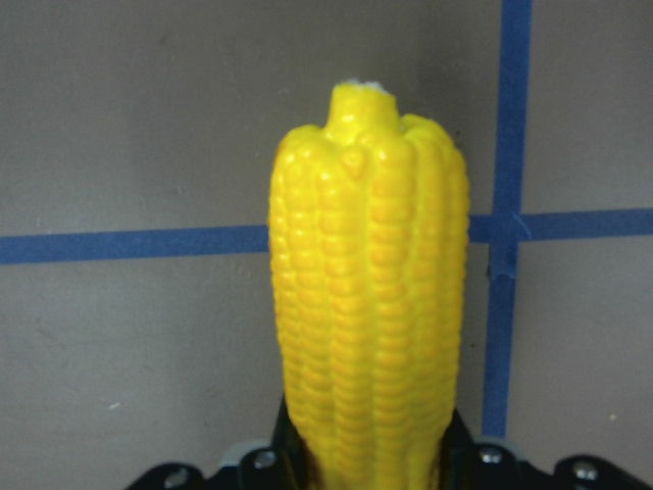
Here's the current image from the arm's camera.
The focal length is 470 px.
Question: If I drew a straight line from point (565, 272) to the corn at (367, 306), how long would it be? [centimetres] Tell me briefly.
Answer: Best guess: 11.0 cm.

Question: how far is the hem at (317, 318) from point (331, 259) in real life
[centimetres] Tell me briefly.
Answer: I don't see the hem anywhere in the frame.

Question: Compute the depth of point (306, 417) in camera coordinates. [centimetres] Tell me briefly.
Answer: I'd say 11.7 cm.

